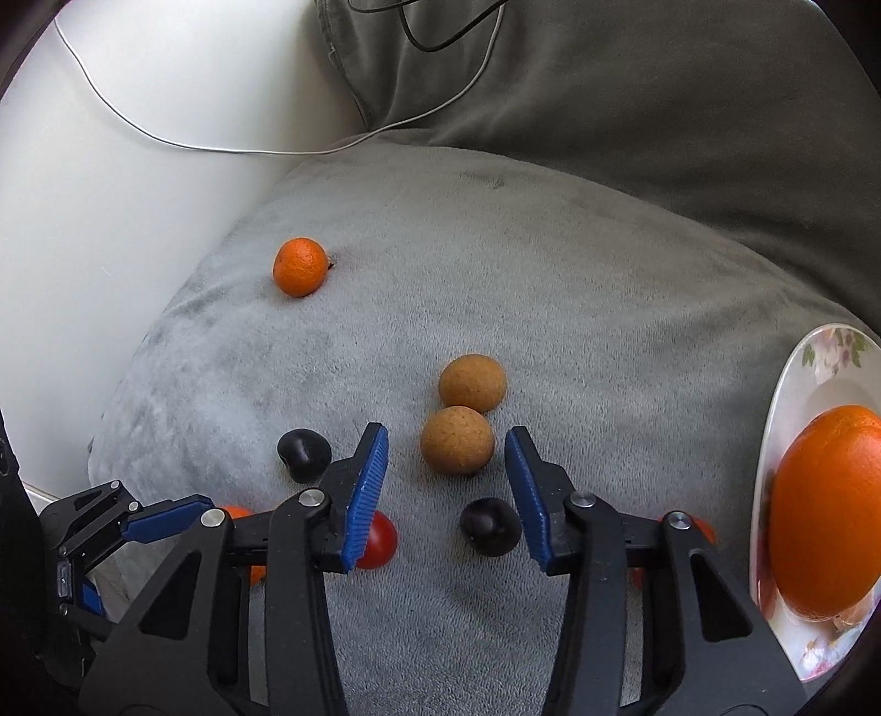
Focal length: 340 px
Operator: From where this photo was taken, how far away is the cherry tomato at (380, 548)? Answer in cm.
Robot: 10.4
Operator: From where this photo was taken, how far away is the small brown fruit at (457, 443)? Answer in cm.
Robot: 11.2
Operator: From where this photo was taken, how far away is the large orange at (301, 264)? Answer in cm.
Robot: 18.4
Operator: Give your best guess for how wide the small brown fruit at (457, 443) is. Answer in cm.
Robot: 2.6
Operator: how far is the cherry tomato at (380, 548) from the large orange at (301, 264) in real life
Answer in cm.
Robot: 15.7
